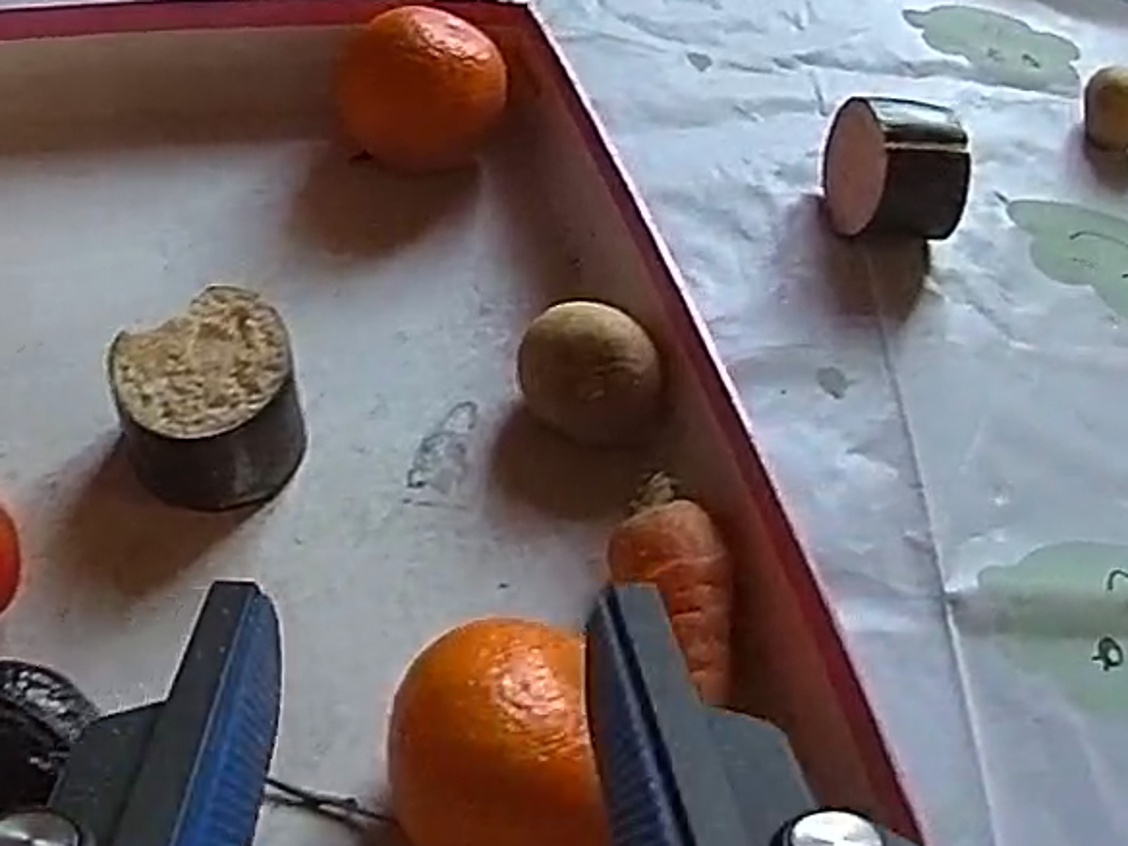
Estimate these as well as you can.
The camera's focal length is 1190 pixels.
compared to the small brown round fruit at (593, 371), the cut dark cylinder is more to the left in this shot.
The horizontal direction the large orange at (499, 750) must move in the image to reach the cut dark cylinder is left.
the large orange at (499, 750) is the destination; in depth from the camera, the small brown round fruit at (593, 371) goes closer
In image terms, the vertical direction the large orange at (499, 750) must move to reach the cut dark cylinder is up.
